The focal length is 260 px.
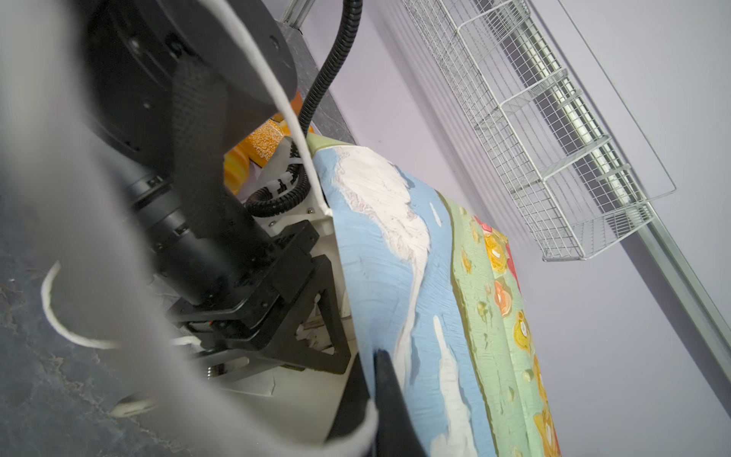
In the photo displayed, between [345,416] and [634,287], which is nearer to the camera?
[345,416]

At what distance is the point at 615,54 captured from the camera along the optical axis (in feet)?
1.267

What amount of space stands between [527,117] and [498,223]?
19.3cm

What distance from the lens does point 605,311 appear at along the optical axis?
458 mm

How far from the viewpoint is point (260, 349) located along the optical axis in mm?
118

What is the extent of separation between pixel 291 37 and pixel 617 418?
1.023 metres

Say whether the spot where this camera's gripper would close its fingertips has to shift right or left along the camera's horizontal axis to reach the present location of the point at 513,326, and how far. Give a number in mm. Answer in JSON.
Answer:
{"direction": "right", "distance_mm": 123}

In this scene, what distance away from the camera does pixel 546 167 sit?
451 mm

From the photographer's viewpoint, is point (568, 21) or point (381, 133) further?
point (381, 133)

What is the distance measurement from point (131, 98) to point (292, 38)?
69.8 cm

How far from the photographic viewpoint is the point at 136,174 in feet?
0.289

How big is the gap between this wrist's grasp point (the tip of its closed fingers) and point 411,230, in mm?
68

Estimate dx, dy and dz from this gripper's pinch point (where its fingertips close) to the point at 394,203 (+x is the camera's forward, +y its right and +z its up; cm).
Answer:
(5.0, 1.5, 5.9)

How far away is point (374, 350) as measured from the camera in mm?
86

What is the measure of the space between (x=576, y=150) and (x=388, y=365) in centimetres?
49.8

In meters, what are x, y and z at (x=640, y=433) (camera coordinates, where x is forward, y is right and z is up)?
(0.463, 0.490, -0.362)

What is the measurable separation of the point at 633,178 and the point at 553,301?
23.8 cm

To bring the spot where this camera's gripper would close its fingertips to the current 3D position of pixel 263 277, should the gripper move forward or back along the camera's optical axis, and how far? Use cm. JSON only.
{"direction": "forward", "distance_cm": 2.9}

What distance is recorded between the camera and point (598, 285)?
1.499 ft

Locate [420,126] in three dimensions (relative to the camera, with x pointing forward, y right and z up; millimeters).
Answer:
(581, 117, 197)

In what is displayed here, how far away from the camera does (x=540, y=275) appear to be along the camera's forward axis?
50.5 centimetres

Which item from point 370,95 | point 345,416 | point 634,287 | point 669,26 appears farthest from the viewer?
point 370,95

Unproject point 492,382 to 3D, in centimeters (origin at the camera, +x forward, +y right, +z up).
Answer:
(16.2, 7.8, -9.6)

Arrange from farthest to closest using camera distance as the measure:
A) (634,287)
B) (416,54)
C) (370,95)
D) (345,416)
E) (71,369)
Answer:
(370,95) → (416,54) → (634,287) → (71,369) → (345,416)

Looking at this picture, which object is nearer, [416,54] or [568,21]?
[568,21]

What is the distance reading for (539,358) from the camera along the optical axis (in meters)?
0.533

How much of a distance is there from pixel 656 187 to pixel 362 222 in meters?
0.515
